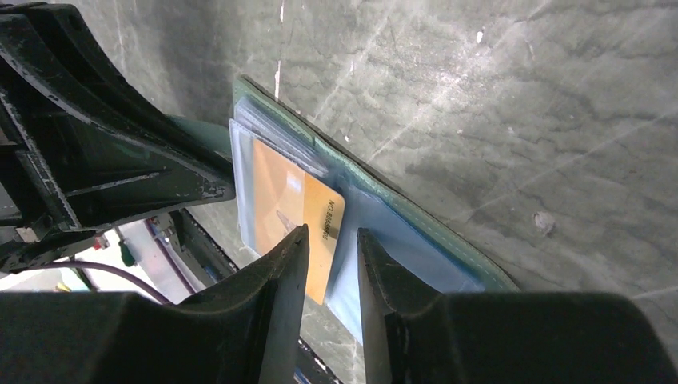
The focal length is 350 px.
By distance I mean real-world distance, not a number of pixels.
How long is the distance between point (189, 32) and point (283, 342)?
0.568 feet

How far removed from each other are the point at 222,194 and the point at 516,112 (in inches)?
6.35

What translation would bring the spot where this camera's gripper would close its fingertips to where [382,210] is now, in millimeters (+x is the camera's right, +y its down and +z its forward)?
(21, -11, -11)

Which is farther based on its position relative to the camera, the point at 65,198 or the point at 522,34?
the point at 65,198

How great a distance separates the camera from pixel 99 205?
0.189 metres

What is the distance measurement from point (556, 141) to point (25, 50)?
0.641 feet

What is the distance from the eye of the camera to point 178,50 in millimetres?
206

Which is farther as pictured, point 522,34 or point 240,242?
point 240,242

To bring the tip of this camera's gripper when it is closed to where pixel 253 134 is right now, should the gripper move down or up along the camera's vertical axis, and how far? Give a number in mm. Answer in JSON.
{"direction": "up", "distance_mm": 45}

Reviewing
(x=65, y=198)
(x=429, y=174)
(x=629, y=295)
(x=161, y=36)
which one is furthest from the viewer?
(x=161, y=36)

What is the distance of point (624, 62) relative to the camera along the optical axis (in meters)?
0.071

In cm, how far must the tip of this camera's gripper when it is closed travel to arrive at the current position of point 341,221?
0.9

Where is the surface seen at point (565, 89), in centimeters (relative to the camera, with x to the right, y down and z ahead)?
(5.2, -2.4, 8.0)

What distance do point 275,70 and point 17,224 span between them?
0.461 feet

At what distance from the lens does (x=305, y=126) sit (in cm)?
15.3

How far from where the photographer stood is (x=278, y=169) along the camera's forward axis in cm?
15.8

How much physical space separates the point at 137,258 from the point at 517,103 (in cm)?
97.7

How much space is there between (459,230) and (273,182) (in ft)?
0.290

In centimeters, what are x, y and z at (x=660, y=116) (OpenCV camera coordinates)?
(6.5, -1.5, 7.1)

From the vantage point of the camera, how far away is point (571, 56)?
0.252ft

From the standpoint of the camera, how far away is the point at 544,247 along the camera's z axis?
102 millimetres

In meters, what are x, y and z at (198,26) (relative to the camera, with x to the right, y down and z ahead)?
(-0.076, -0.085, 0.178)

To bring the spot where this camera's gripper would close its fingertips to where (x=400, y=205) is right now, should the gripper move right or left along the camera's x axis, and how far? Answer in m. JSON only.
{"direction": "right", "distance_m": 0.027}

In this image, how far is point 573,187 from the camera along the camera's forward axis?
8.9 cm

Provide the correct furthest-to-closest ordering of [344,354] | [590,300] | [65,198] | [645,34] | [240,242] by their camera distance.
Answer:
[240,242]
[344,354]
[65,198]
[645,34]
[590,300]

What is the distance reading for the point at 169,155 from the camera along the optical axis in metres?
0.179

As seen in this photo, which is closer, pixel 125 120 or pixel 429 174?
pixel 429 174
